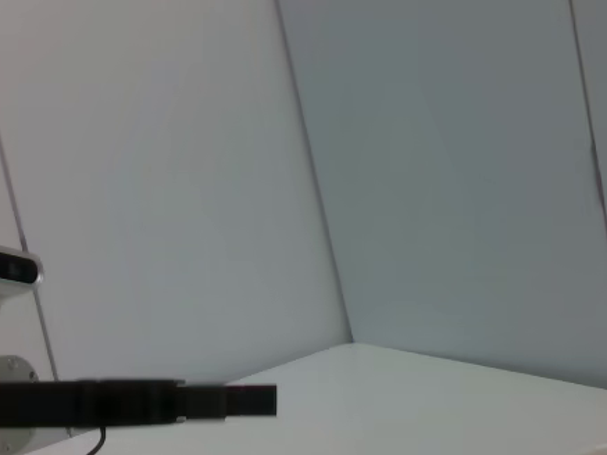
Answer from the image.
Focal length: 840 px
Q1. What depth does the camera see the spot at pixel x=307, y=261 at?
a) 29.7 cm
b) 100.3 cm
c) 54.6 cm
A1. b

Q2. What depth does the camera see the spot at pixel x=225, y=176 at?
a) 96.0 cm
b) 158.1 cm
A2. a

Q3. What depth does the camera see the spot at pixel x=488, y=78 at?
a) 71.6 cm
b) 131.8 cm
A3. a

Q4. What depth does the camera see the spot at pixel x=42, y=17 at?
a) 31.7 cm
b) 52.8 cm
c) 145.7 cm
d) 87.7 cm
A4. d

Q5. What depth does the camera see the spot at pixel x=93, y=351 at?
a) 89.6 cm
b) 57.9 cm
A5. a

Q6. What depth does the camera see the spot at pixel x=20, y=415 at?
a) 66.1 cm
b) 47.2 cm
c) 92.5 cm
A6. b

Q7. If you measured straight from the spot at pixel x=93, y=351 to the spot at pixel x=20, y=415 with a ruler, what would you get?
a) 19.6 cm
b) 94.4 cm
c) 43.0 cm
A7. c

